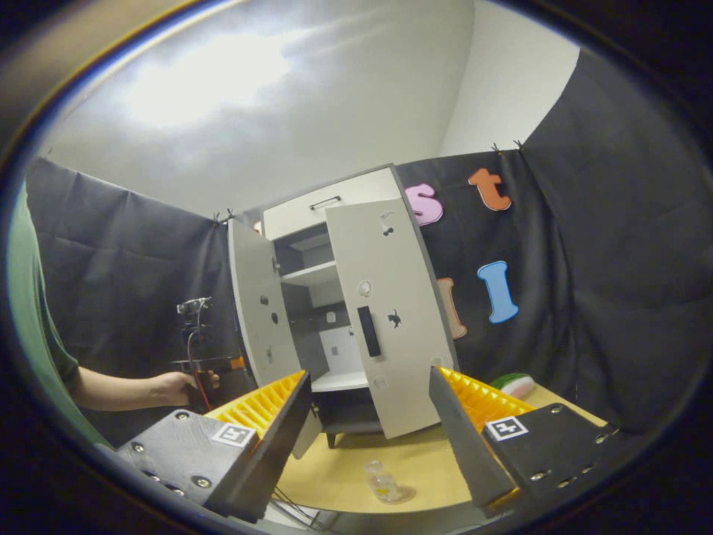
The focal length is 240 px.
Out of pixel (545, 362) and pixel (398, 302), which one is the farther away? Reply in plain English.
Answer:
Of pixel (545, 362) and pixel (398, 302), the one sitting further away is pixel (545, 362).
whats closer to the camera pixel (267, 327) or pixel (368, 102)
Reply in plain English.
Answer:
Looking at pixel (267, 327) and pixel (368, 102), what sits nearer the lens is pixel (267, 327).
Check if pixel (295, 244) is closer to camera than pixel (264, 180).
Answer:
yes
